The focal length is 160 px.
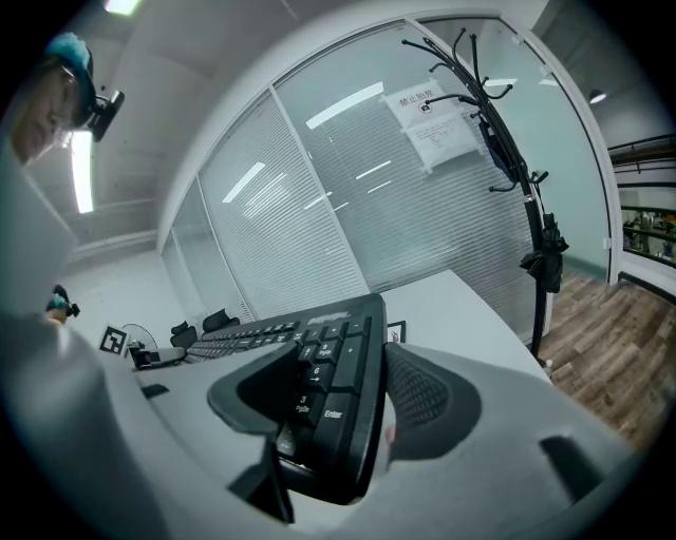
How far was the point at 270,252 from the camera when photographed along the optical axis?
106.4 centimetres

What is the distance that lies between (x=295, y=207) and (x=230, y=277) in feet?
3.055

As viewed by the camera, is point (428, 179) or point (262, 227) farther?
point (262, 227)

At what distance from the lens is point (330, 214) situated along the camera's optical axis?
0.840 m

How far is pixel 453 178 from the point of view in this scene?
0.602 m

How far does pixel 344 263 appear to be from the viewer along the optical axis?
35.46 inches

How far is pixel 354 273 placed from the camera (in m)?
0.898

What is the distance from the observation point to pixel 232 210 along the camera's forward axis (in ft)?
3.619

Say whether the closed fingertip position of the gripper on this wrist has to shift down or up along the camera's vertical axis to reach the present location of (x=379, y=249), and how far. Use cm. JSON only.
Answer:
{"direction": "up", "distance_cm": 13.5}

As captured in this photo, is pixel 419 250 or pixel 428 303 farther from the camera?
pixel 419 250

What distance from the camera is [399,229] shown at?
761 mm

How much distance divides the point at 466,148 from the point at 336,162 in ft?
2.178

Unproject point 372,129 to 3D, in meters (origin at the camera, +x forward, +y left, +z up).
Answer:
(0.659, -0.167, 0.698)

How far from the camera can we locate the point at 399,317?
21.48 inches

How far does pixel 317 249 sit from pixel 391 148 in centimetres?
68.1

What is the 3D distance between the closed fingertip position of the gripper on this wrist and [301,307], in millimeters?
1055

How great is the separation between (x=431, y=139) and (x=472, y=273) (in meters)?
0.698

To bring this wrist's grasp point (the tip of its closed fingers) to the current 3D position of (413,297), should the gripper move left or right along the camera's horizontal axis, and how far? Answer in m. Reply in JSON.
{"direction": "right", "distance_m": 0.321}

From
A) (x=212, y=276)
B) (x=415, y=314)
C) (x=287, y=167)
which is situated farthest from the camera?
(x=212, y=276)

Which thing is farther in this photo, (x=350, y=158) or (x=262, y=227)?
(x=262, y=227)

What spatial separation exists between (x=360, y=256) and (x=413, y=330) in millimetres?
507

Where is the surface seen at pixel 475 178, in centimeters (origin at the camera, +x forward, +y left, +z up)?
(56.0, -64.7, 41.0)

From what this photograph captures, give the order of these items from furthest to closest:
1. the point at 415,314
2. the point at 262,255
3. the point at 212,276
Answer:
1. the point at 212,276
2. the point at 262,255
3. the point at 415,314

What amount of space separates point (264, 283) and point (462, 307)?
1226 mm

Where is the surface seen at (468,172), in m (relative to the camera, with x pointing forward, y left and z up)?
(0.566, -0.611, 0.439)

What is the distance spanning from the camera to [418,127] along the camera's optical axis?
0.575 m

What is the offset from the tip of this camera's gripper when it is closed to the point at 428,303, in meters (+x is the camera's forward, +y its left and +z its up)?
(0.434, -0.338, -0.091)
